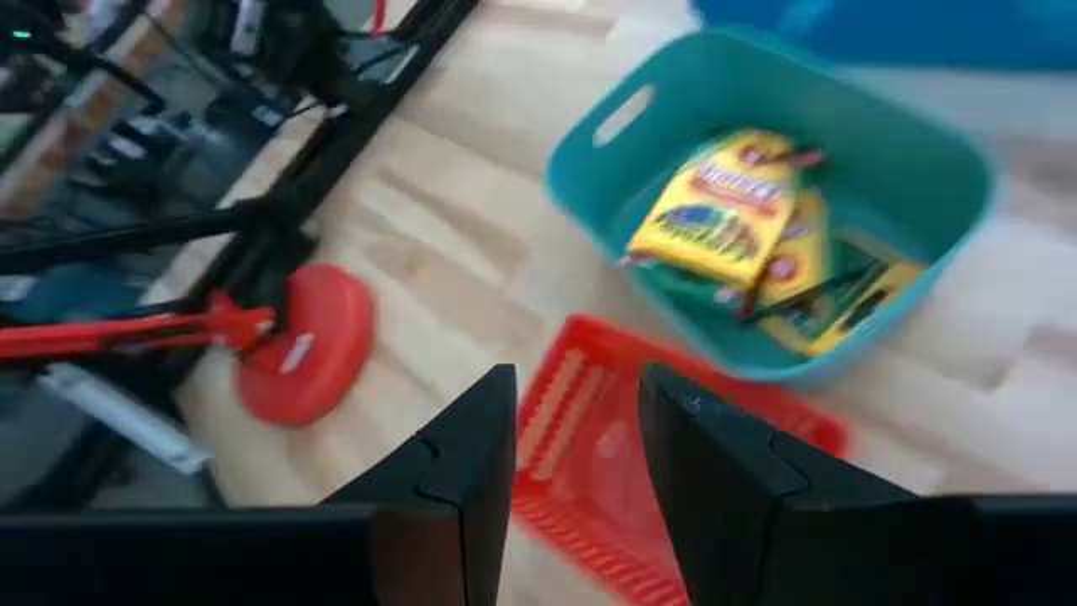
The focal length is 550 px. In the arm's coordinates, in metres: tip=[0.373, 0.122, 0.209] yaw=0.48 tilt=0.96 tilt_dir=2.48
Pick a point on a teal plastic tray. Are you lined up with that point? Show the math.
Teal plastic tray: pixel (906, 184)
Going straight down, the gripper lands at: (779, 511)
Gap right in the image ≈ 0.097 m
Gap up in the image ≈ 0.151 m
Image right, in the arm's axes = (cos(yaw), sin(yaw)) = (cos(0.48), sin(0.48)) = (0.887, 0.462)
Image up, in the arm's axes = (-sin(yaw), cos(yaw)) = (-0.462, 0.887)
Move = gap right × image right + gap up × image up = 0.097 × (0.887, 0.462) + 0.151 × (-0.462, 0.887) = (0.016, 0.179) m
Target = tip + move = (0.373, 0.122) + (0.016, 0.179) = (0.389, 0.301) m
Distance to move = √(0.016² + 0.179²) = 0.180 m
Lined up (within 0.02 m)? 0.180 ≥ 0.02, so no
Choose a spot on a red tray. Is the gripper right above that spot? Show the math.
Red tray: pixel (584, 504)
Going straight down, the gripper lands at: (779, 511)
Gap right in the image ≈ -0.105 m
Gap up in the image ≈ 0.009 m
Image right, in the arm's axes = (cos(yaw), sin(yaw)) = (cos(0.48), sin(0.48)) = (0.887, 0.462)
Image up, in the arm's axes = (-sin(yaw), cos(yaw)) = (-0.462, 0.887)
Move = gap right × image right + gap up × image up = -0.105 × (0.887, 0.462) + 0.009 × (-0.462, 0.887) = (-0.097, -0.041) m
Target = tip + move = (0.373, 0.122) + (-0.097, -0.041) = (0.276, 0.081) m
Distance to move = √((-0.097)² + (-0.041)²) = 0.105 m
Lined up (within 0.02 m)? 0.105 ≥ 0.02, so no
